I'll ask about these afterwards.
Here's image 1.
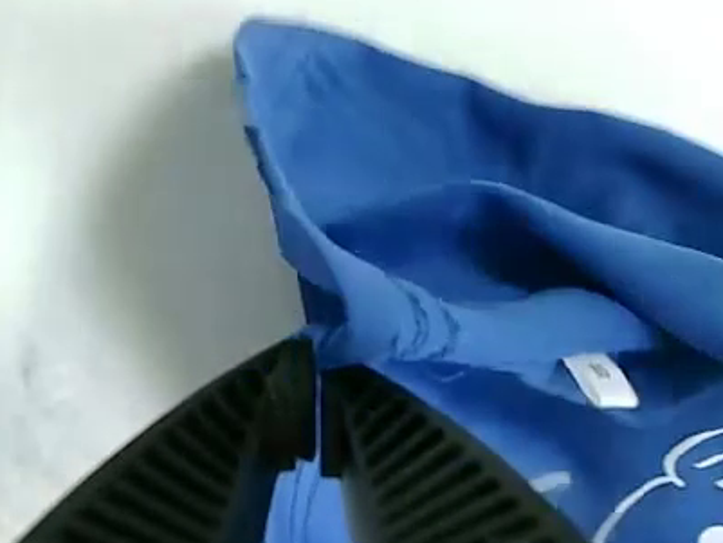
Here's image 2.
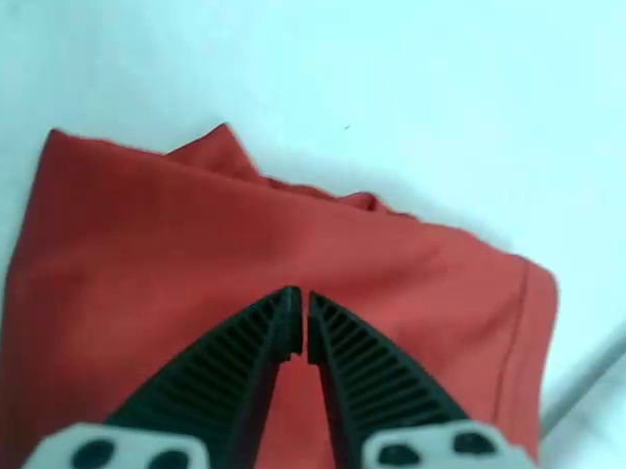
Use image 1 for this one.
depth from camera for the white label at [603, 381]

24.0 centimeters.

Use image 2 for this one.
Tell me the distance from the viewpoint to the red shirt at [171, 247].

16.5 centimeters.

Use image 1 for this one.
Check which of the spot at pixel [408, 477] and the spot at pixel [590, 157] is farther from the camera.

The spot at pixel [590, 157].

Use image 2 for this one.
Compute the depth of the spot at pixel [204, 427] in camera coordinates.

8.3 centimeters.

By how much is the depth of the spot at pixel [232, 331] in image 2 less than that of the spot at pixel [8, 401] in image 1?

14.7 centimeters.

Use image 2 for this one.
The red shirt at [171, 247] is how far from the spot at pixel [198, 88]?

5.7 centimeters.

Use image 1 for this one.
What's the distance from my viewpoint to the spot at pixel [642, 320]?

23.3 centimeters.

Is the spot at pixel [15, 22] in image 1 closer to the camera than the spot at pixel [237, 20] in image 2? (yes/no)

No.

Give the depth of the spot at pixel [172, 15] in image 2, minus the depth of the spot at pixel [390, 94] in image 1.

-8.6 centimeters.

